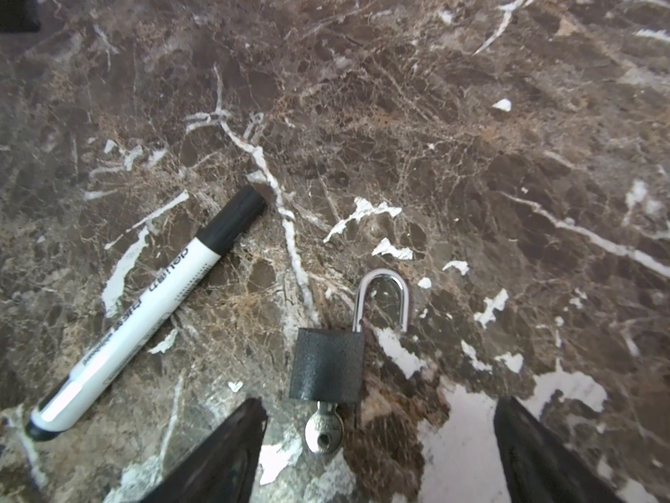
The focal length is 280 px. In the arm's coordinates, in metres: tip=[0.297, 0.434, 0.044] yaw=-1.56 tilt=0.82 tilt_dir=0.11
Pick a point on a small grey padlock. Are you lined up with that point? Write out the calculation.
Small grey padlock: at (327, 365)
Where the gripper would land if lowered straight down: (383, 399)
Error right in the picture ~ -0.023 m
Error up in the picture ~ 0.014 m
Picture right, in the arm's axes = (cos(yaw), sin(yaw)) = (cos(-1.56), sin(-1.56)) = (0.011, -1.000)
Picture up, in the arm's axes = (-sin(yaw), cos(yaw)) = (1.000, 0.011)
Move = error right * picture right + error up * picture up = -0.023 * (0.011, -1.000) + 0.014 * (1.000, 0.011) = (0.014, 0.023) m
New position = tip + move = (0.297, 0.434) + (0.014, 0.023) = (0.311, 0.457) m
Distance to move = sqrt(0.014**2 + 0.023**2) = 0.027 m
Lined up (within 0.02 m)? 0.027 >= 0.02, so no
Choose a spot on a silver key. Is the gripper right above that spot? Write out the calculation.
Silver key: at (325, 425)
Where the gripper would land if lowered straight down: (383, 399)
Error right in the picture ~ -0.025 m
Error up in the picture ~ -0.009 m
Picture right, in the arm's axes = (cos(yaw), sin(yaw)) = (cos(-1.56), sin(-1.56)) = (0.011, -1.000)
Picture up, in the arm's axes = (-sin(yaw), cos(yaw)) = (1.000, 0.011)
Move = error right * picture right + error up * picture up = -0.025 * (0.011, -1.000) + (-0.009) * (1.000, 0.011) = (-0.009, 0.025) m
New position = tip + move = (0.297, 0.434) + (-0.009, 0.025) = (0.288, 0.459) m
Distance to move = sqrt((-0.009)**2 + 0.025**2) = 0.027 m
Lined up (within 0.02 m)? 0.027 >= 0.02, so no
